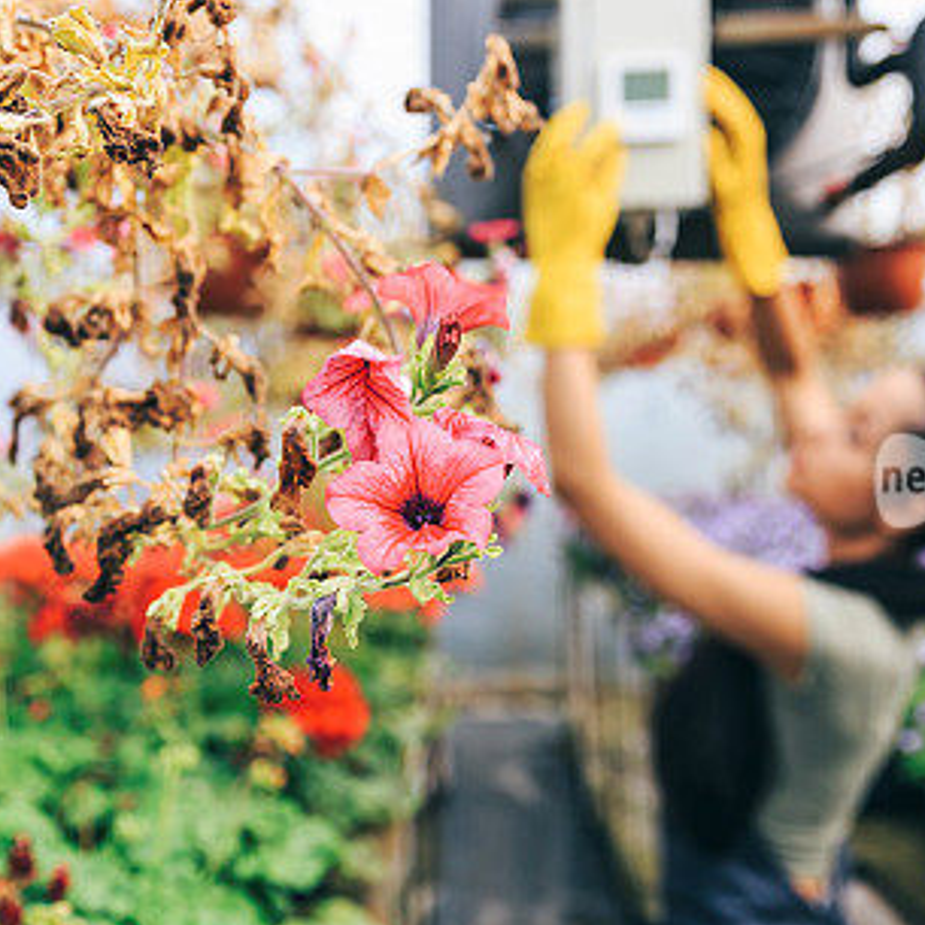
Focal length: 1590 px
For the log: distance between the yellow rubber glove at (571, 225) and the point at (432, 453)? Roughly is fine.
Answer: I get 0.8m.
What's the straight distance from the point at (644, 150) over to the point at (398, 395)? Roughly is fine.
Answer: 0.8m
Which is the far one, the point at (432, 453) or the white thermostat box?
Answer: My answer is the white thermostat box.
